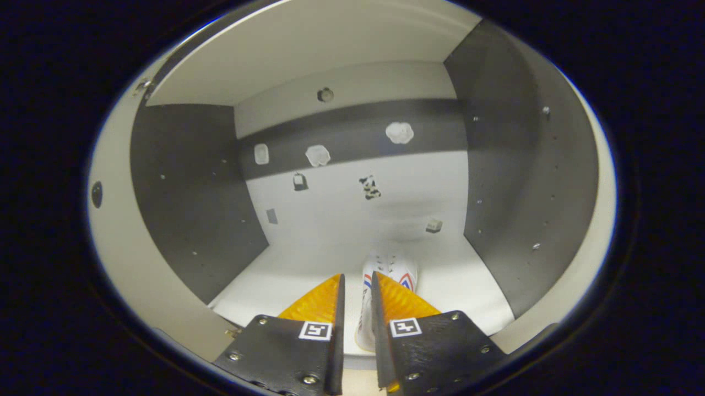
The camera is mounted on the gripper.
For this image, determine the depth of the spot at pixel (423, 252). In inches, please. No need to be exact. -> 12 in.
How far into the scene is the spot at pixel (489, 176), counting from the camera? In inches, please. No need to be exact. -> 8 in.
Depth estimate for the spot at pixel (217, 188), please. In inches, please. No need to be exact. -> 11 in.
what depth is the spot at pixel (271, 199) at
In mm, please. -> 361 mm.
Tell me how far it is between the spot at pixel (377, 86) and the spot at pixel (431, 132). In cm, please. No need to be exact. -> 13 cm.
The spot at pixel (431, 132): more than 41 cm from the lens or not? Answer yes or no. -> No.
